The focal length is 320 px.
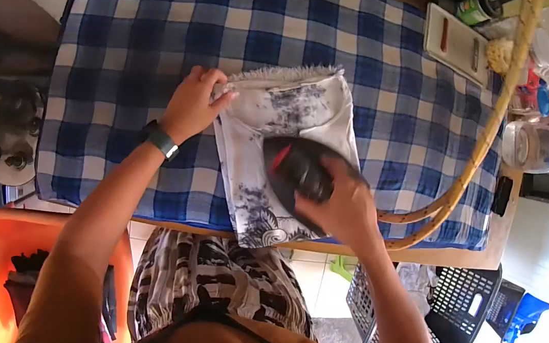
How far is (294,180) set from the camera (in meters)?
0.39

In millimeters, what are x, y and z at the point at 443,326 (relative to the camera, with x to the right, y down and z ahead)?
(655, 581, 982)

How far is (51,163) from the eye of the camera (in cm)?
45.4

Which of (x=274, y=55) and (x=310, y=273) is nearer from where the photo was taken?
(x=274, y=55)

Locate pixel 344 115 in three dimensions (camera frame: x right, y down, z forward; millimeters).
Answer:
(124, -102, 552)

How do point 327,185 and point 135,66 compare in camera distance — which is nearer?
point 327,185

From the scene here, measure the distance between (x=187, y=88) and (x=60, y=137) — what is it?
0.850 ft

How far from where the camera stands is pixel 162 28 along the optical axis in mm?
484

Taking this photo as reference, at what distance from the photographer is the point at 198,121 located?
0.44m

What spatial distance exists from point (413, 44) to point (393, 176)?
0.29m

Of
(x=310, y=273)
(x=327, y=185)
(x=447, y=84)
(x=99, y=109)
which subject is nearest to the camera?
(x=327, y=185)

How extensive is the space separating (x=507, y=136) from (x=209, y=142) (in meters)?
0.77

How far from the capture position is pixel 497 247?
2.385 feet

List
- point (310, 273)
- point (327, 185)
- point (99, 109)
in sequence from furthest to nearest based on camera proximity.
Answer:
point (310, 273) → point (99, 109) → point (327, 185)

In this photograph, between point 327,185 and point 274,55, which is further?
point 274,55

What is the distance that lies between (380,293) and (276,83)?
0.37 metres

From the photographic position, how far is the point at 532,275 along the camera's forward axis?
1.44 meters

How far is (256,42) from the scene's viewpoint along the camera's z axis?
51.6 cm

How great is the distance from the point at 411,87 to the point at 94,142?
0.61m

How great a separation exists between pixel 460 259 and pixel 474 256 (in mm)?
45

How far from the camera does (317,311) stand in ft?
4.63

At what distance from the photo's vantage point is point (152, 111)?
19.50 inches

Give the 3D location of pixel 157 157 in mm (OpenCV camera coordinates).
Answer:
(-151, -19, 387)
